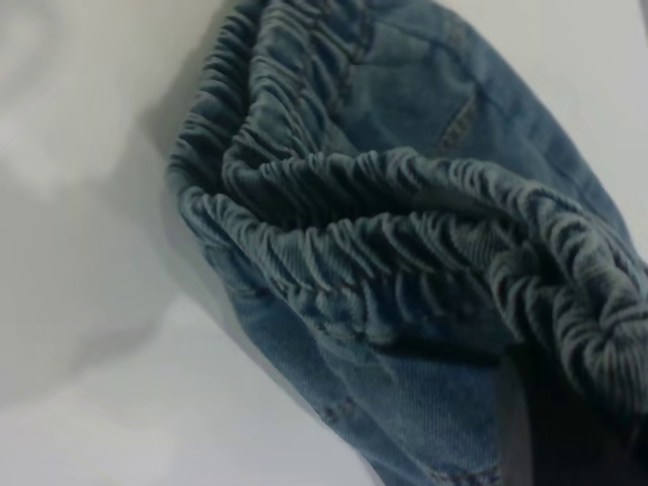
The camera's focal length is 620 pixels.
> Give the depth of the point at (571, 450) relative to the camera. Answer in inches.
3.4 inches.
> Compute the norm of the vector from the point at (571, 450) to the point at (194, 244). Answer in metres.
0.161 metres.
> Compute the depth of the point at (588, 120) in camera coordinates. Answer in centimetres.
37.9 centimetres.
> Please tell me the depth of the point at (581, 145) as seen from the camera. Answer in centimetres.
37.9 centimetres.
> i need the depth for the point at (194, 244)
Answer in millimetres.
222 millimetres.
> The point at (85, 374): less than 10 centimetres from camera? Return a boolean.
False
